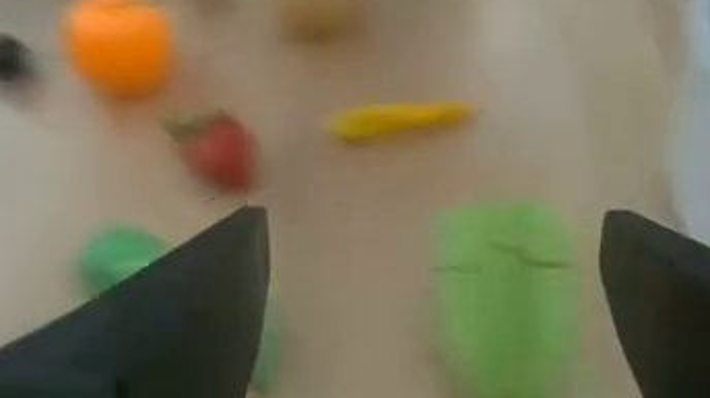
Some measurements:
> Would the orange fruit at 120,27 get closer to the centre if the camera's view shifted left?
Yes
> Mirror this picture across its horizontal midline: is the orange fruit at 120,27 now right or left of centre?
Left
